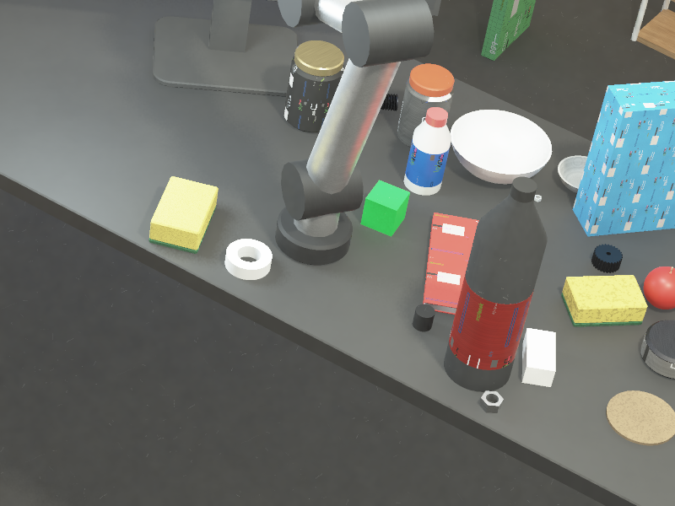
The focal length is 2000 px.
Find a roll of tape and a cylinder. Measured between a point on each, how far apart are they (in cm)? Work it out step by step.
Roll of tape: at (246, 267), depth ≈ 266.1 cm
Cylinder: at (423, 317), depth ≈ 262.7 cm
Gap across the image ≈ 24.3 cm
Depth gap = 266.1 - 262.7 = 3.4 cm
Straight-line distance = sqrt(gap across the image^2 + depth gap^2) = sqrt(24.3^2 + 3.4^2) = 24.5 cm
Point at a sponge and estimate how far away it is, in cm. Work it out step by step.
Position in the image: (183, 215)
Edges: (157, 208), (209, 221)
Size in pixels = sqrt((209 - 157)^2 + (221 - 208)^2) = 54 px
Actual size ≈ 7.3 cm
Depth = focal length * actual size / size in pixels = 2000 * 7.3 / 54 = 270.4 cm
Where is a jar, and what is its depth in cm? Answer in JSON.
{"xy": [423, 97], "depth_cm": 287.0}
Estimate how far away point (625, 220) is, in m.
2.84
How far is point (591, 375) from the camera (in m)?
2.63
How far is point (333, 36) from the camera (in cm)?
312.0
